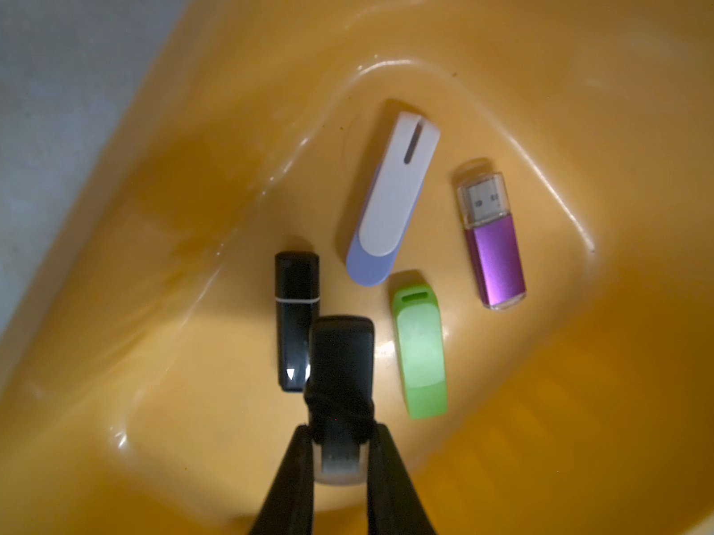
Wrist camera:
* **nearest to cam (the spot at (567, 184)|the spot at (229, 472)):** the spot at (567, 184)
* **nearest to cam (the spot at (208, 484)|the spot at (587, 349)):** the spot at (587, 349)
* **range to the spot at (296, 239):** 12.0 cm
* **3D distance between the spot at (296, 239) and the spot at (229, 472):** 11.8 cm
